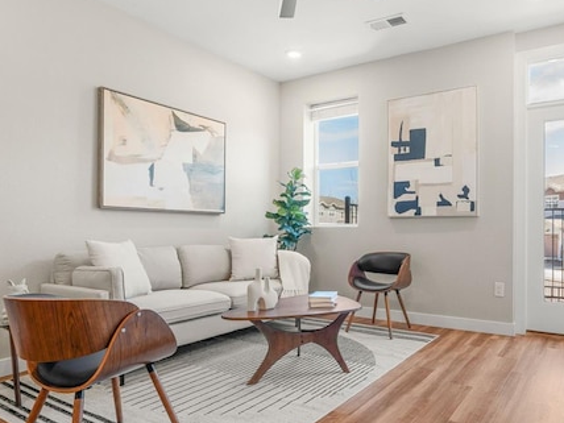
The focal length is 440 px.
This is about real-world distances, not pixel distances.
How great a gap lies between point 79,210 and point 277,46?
98.6 inches

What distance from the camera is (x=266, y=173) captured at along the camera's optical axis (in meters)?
5.57

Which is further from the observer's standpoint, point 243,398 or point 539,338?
point 539,338

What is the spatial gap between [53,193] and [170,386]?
70.7 inches

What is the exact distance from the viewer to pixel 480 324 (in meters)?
4.01

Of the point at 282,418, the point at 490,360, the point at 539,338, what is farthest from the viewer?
the point at 539,338

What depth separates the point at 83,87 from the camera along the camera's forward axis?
381 cm

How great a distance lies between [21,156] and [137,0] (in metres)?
1.59

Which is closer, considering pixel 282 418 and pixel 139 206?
pixel 282 418

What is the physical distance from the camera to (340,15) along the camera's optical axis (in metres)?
3.92

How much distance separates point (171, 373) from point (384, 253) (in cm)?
243

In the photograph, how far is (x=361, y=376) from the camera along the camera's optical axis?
286 centimetres

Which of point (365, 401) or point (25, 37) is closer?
point (365, 401)

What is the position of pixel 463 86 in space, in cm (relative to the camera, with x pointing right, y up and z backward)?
(184, 127, -427)

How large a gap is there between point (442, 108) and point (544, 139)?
1.04 m

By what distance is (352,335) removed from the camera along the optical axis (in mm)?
3970

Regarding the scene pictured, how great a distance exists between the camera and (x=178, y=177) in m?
4.46

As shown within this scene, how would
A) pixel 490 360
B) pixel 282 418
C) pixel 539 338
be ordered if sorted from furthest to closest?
pixel 539 338 → pixel 490 360 → pixel 282 418

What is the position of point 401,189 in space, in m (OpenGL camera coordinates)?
(1.30, 0.24, -4.60)

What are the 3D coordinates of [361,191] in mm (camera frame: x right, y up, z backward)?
(932, 225, -4982)

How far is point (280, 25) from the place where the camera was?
4197mm

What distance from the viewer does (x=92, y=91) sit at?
12.7 feet

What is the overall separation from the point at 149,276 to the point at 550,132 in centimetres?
385
